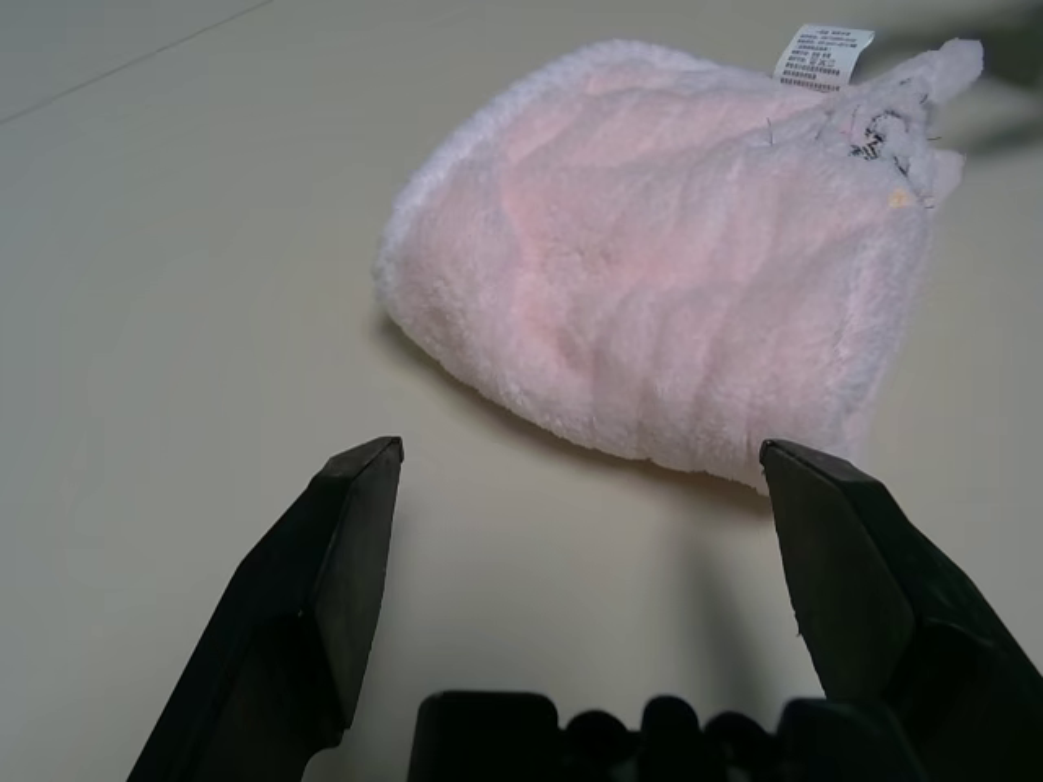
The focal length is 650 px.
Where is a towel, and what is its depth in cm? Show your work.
Location: (685, 300)
Endpoints: (427, 160), (920, 278)
Size in the image = √((920 − 427)² + (278 − 160)²) = 507 px
Physical size ≈ 13.3 cm
Depth = focal length × physical size / size in the image = 650 × 13.3 / 507 = 17.1 cm
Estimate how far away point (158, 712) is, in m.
0.14
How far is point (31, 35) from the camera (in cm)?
35.3
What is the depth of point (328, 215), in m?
0.24
